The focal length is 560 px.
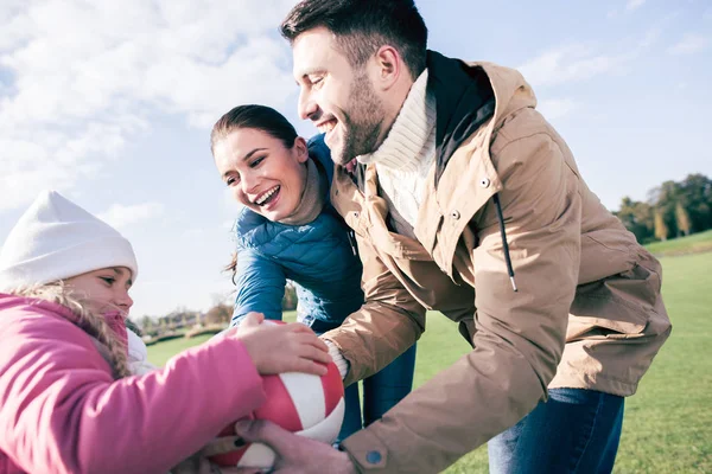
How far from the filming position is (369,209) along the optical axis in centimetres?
238

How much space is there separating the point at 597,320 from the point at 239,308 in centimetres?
170

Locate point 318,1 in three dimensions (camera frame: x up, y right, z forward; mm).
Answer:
(908, -144, 2164)

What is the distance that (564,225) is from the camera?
1.84m

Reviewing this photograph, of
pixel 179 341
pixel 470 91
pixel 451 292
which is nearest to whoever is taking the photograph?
pixel 470 91

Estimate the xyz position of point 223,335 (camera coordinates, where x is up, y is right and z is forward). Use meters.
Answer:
(-0.27, -0.36, 1.54)

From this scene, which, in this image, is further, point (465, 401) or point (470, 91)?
point (470, 91)

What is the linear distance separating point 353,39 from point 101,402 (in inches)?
60.4

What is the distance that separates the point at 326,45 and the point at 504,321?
3.96 feet

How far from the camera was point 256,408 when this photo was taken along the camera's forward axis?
5.07ft

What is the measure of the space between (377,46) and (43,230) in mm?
1357

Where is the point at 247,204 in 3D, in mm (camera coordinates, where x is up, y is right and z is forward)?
(175, -583, 3012)

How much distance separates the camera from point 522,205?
1.80 meters

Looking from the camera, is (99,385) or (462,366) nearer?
(99,385)

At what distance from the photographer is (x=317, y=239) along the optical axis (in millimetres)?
2975

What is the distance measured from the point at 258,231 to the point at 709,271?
15.2 metres

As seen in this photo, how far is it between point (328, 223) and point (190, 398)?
5.66 ft

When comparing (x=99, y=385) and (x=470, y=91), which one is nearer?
(x=99, y=385)

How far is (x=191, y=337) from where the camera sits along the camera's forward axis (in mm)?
15789

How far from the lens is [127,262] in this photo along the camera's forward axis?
77.4 inches

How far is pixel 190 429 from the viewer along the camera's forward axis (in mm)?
1322

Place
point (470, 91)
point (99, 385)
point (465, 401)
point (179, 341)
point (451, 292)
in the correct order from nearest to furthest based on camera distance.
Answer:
point (99, 385) → point (465, 401) → point (470, 91) → point (451, 292) → point (179, 341)

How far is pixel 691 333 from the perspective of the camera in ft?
24.8
